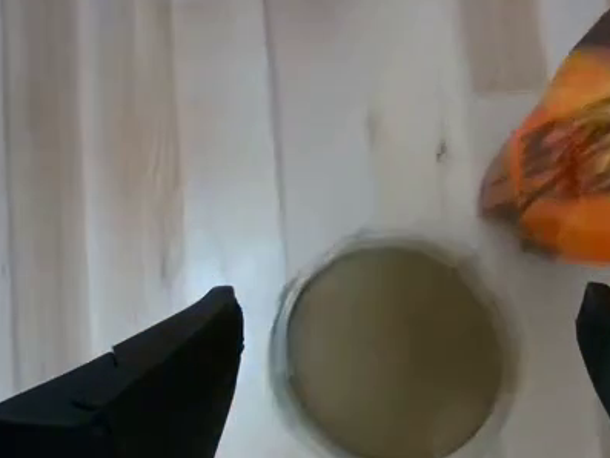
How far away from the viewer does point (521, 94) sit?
229 millimeters.
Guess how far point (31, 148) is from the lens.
243 millimeters.
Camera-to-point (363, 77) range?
236 millimeters.
